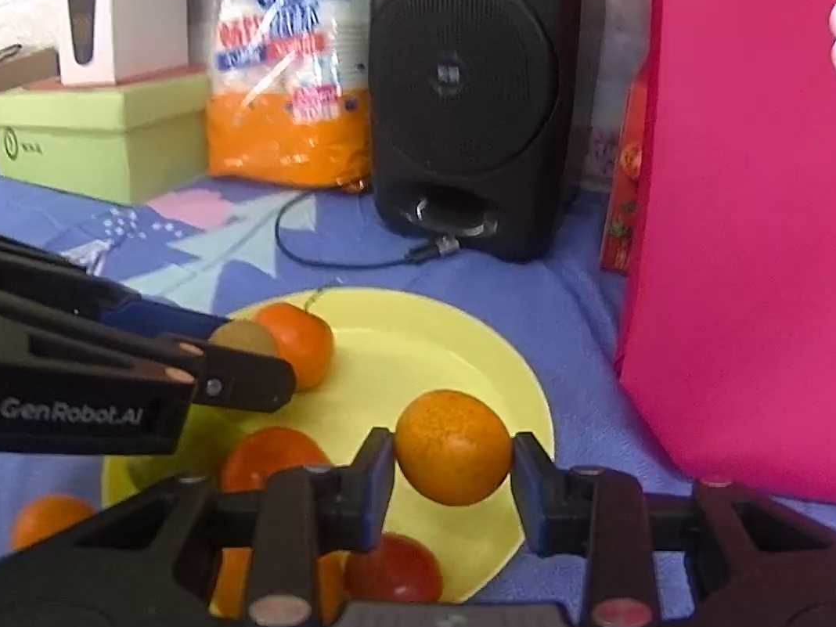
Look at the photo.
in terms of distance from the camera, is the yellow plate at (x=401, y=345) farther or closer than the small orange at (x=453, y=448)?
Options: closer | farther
farther
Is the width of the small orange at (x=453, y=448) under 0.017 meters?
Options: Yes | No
No
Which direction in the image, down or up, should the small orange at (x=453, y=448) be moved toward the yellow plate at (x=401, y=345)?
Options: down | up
up
